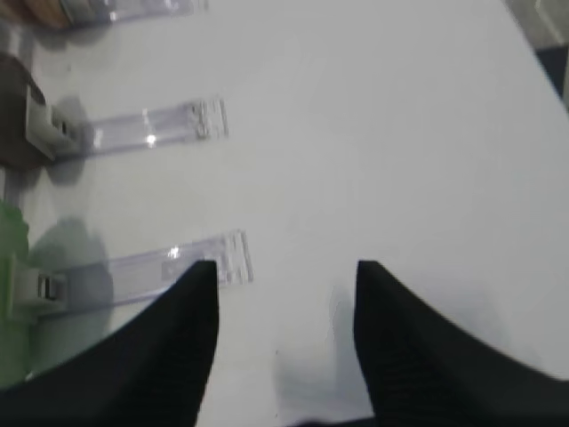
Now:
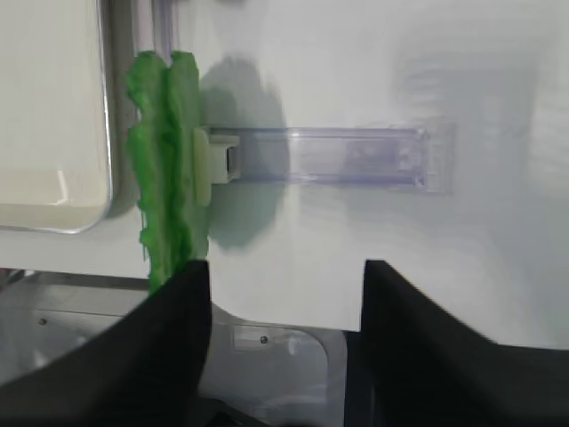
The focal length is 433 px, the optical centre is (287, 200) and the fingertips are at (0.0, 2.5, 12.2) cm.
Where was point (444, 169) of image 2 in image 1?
[242, 266]
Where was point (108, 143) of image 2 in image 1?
out of view
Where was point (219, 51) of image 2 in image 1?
[55, 216]
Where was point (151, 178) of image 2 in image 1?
out of view
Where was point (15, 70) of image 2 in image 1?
out of view
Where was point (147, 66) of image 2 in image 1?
out of view
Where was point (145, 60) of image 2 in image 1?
out of view
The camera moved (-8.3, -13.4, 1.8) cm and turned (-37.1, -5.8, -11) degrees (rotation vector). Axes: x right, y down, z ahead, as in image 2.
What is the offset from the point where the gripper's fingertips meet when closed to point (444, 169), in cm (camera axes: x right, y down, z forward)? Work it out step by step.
Match in image 1: (242, 266)
Lens distortion: small
Without the rotation = (242, 266) rotated by (37.1, 5.8, 11) degrees = (301, -39)
Shift in y = -39 - 169 = -208 px
Pixels from centre = -39 - 200 = -239 px
Depth = (focal length * move down - pixels from centre * move ahead) / shift = (433 * (-13.4) - (-239) * 1.8) / (-208) = (-5802.2 - (-430.2)) / (-208) = -5372 / (-208) = 25.8 cm
Right of the camera = (x - centre x) * depth / focal length = (444 - 287) * 25.8 / 433 = 9.4 cm
Down from the camera = (y - centre y) * depth / focal length = (169 - 200) * 25.8 / 433 = -1.8 cm
Offset = (right, down, depth) - fingertips = (9.4, -1.8, 25.8) - (0.0, 2.5, 12.2) = (9.4, -4.3, 13.6) cm
Between the fingers? no
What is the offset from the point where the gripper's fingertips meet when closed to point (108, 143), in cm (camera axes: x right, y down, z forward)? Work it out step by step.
Match in image 1: out of view, so can't triangulate
Estimated depth ~ 25.8 cm
Right of the camera = (x - centre x) * depth / focal length = (108 - 287) * 25.8 / 433 = -10.7 cm
Down from the camera = (y - centre y) * depth / focal length = (143 - 200) * 25.8 / 433 = -3.4 cm
Offset = (right, down, depth) - fingertips = (-10.7, -3.4, 25.8) - (0.0, 2.5, 12.2) = (-10.7, -5.9, 13.6) cm
Between the fingers? no
